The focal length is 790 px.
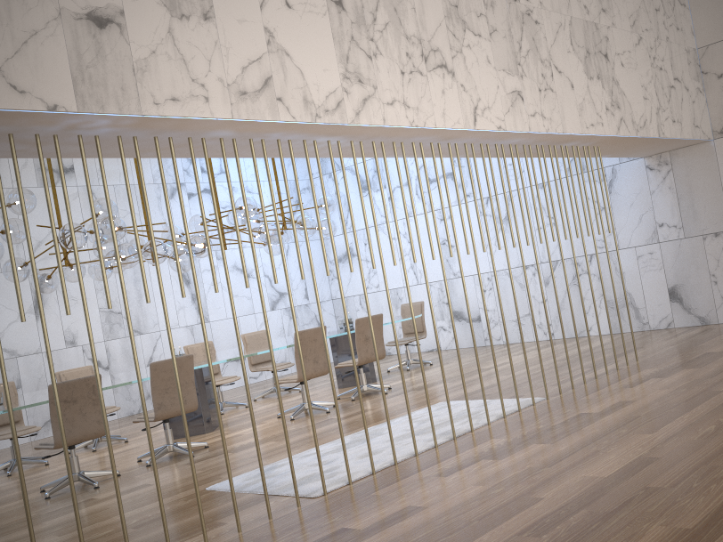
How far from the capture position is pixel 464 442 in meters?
6.18

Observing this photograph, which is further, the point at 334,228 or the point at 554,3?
the point at 334,228

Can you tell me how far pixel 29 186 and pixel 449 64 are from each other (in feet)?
26.3

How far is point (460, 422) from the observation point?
22.8 feet

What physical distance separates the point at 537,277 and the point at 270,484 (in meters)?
7.85

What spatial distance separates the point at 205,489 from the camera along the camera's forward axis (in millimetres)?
6226

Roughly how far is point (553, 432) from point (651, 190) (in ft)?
21.1

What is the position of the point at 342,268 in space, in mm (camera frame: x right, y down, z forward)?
(-381, -52, 15870)

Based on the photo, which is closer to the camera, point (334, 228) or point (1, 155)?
point (1, 155)

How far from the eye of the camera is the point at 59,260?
14.0 ft

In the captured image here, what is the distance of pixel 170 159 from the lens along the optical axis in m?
14.0

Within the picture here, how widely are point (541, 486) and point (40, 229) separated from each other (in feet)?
32.2

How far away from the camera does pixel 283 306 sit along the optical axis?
15255 mm

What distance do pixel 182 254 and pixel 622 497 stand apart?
6017 millimetres

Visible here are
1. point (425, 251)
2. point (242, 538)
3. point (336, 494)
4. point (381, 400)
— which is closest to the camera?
point (242, 538)

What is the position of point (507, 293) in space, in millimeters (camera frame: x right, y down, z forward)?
(2456, 374, 13166)

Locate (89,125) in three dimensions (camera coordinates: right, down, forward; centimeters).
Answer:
(-152, -82, 447)

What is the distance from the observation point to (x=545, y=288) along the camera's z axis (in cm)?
1265

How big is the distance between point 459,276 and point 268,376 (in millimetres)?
4043

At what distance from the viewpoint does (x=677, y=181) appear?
36.1 ft

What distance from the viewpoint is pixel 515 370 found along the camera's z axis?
9.81 metres

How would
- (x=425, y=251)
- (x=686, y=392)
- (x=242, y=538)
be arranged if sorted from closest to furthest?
(x=242, y=538), (x=686, y=392), (x=425, y=251)
